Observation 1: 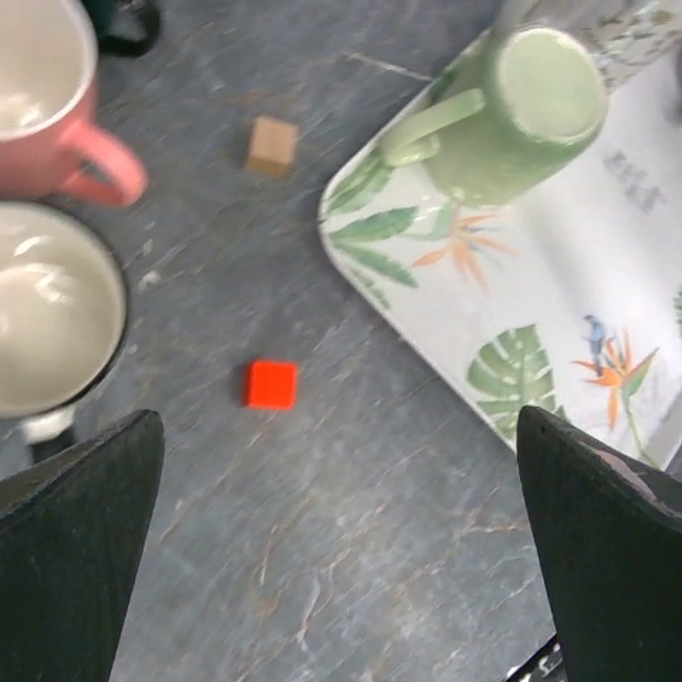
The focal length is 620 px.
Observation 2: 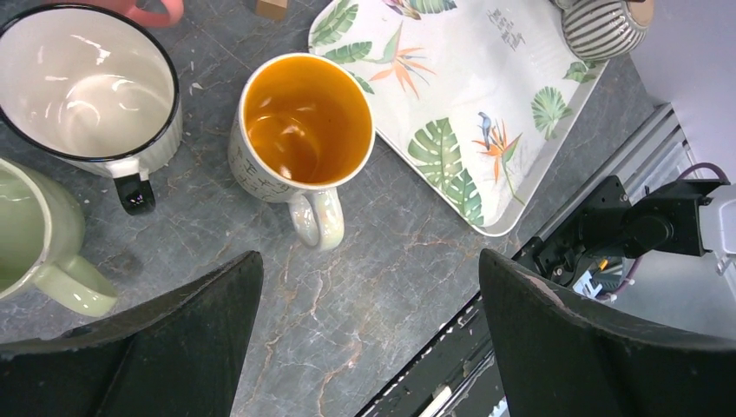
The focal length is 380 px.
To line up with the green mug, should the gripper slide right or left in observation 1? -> right
